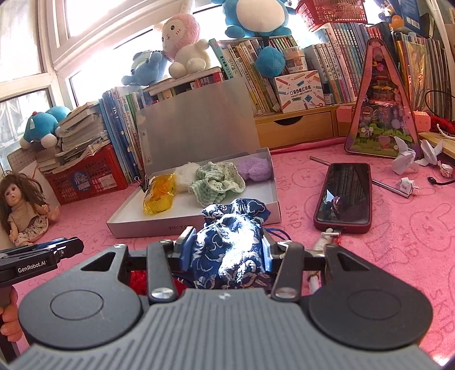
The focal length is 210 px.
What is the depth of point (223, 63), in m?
0.505
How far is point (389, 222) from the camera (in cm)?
20.5
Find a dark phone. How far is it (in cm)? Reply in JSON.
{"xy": [345, 206], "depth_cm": 25.4}
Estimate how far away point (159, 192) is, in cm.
38.8
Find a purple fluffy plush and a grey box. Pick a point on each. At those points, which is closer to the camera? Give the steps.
Purple fluffy plush: at (255, 168), depth ≈ 39.5 cm
Grey box: at (206, 123), depth ≈ 52.0 cm
Comparison: 39.5 < 52.0
Answer: purple fluffy plush
